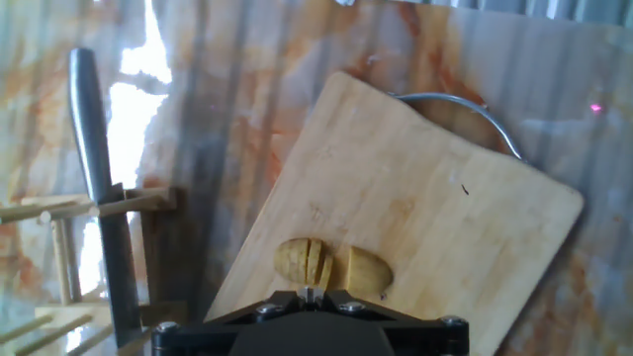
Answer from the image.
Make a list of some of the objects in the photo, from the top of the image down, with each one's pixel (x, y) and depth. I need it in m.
1. knife: [85, 103], 0.334 m
2. wooden rack: [57, 212], 0.347 m
3. wooden cutting board: [468, 230], 0.375 m
4. sliced potato: [315, 254], 0.382 m
5. sliced potato: [291, 257], 0.382 m
6. sliced potato: [326, 272], 0.385 m
7. sliced potato: [367, 273], 0.382 m

